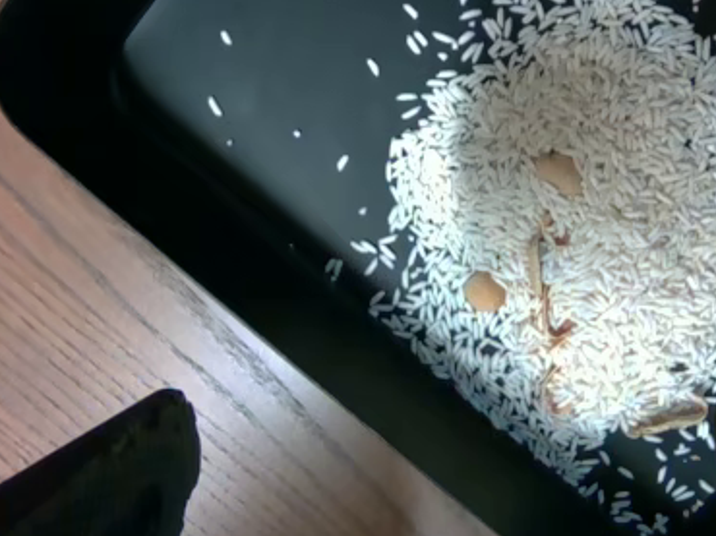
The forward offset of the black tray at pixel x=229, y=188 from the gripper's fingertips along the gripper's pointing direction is 0.116 metres.
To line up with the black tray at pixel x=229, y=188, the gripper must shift left.
